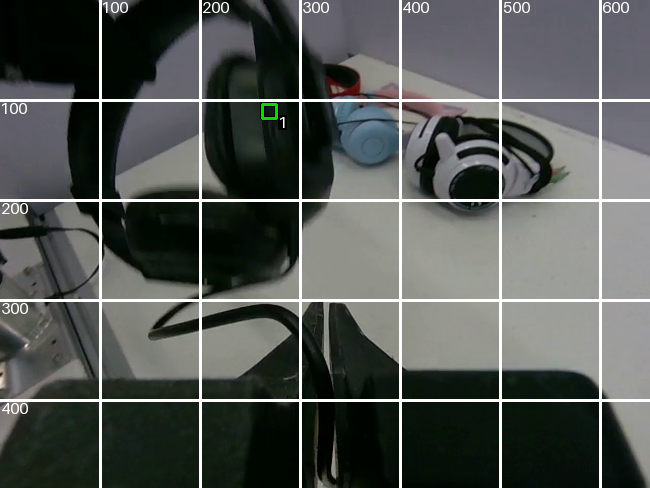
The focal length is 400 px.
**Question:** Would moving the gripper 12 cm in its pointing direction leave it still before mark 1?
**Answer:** No

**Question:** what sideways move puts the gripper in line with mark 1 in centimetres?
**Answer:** left by 2.5

